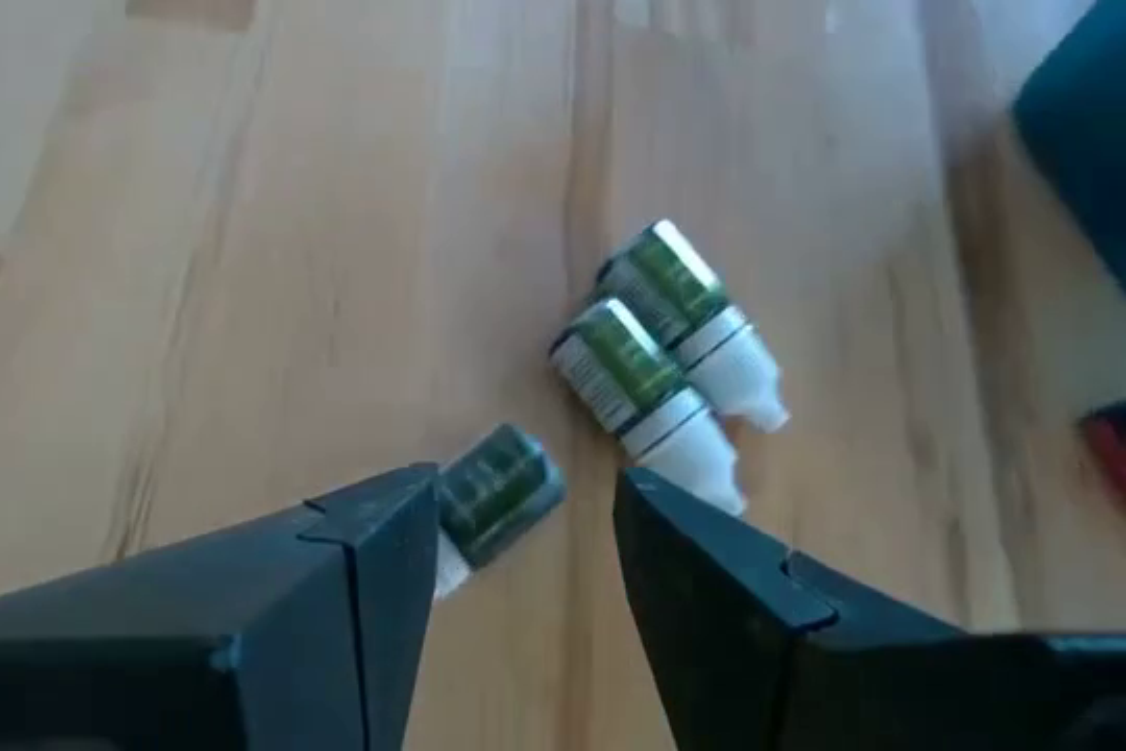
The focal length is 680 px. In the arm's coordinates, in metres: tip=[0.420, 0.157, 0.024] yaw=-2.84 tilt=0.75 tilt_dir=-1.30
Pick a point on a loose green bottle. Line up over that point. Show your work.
Loose green bottle: at (499, 495)
Where the gripper would land: (530, 504)
Gap right in the picture ≈ -0.005 m
Gap up in the picture ≈ 0.001 m
Picture right, in the arm's axes = (cos(yaw), sin(yaw)) = (cos(-2.84), sin(-2.84)) = (-0.955, -0.297)
Picture up, in the arm's axes = (-sin(yaw), cos(yaw)) = (0.297, -0.955)
Move = gap right · picture right + gap up · picture up = -0.005 · (-0.955, -0.297) + 0.001 · (0.297, -0.955) = (0.005, 0.001) m
Target = tip + move = (0.420, 0.157) + (0.005, 0.001) = (0.425, 0.158) m
Distance to move = √(0.005² + 0.001²) = 0.005 m
Lined up before moving (within 0.02 m)? 0.005 < 0.02, so yes
